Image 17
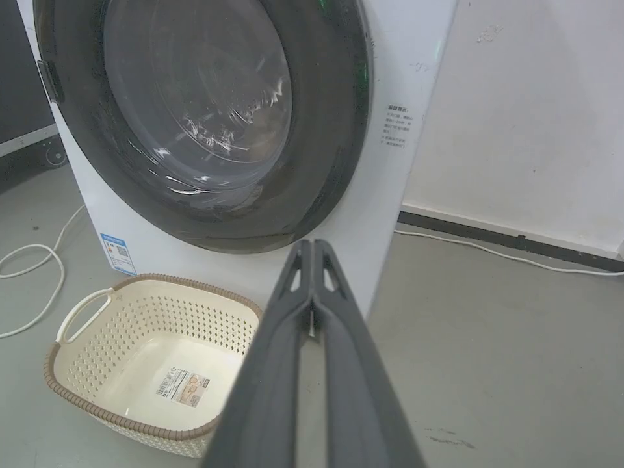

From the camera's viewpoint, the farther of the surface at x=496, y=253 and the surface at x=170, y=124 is the surface at x=496, y=253.
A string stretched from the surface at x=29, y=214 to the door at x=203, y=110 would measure 883 millimetres.
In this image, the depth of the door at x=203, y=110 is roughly 492 millimetres.
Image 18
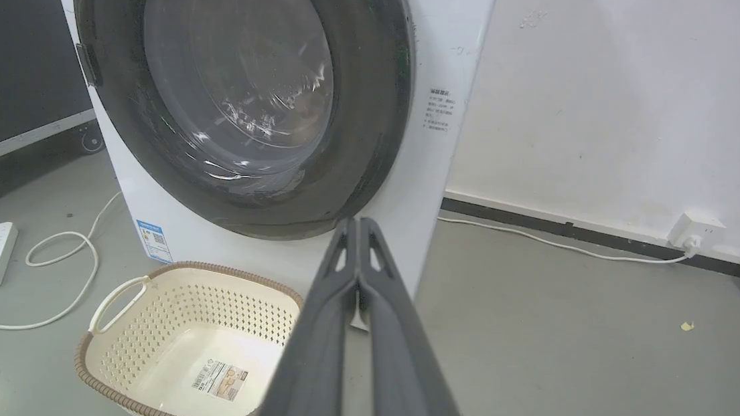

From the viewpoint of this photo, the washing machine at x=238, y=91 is 498 millimetres away.
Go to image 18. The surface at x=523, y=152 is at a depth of 917 millimetres.
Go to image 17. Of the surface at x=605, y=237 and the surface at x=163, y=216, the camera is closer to the surface at x=163, y=216.
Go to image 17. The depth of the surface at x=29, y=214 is 968 millimetres.
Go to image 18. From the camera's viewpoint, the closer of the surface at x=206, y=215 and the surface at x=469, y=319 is the surface at x=206, y=215.
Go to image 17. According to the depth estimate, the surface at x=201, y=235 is 523 millimetres from the camera.
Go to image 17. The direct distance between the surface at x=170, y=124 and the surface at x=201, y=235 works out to 195 millimetres.
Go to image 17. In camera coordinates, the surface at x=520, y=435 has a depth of 555 millimetres.
